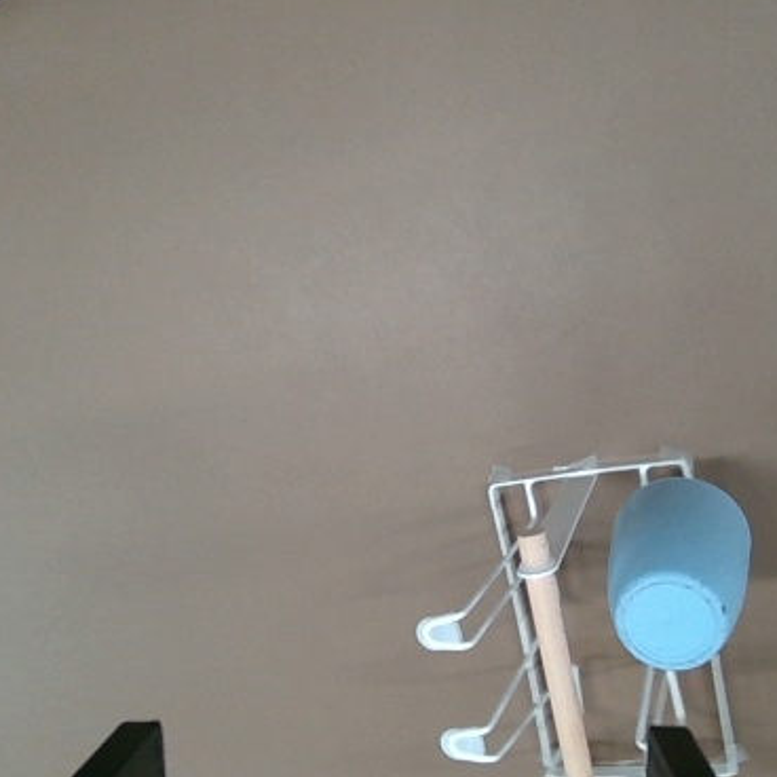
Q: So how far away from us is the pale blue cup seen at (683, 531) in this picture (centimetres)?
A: 41.1 cm
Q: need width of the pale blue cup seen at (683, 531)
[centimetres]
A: 6.7 cm
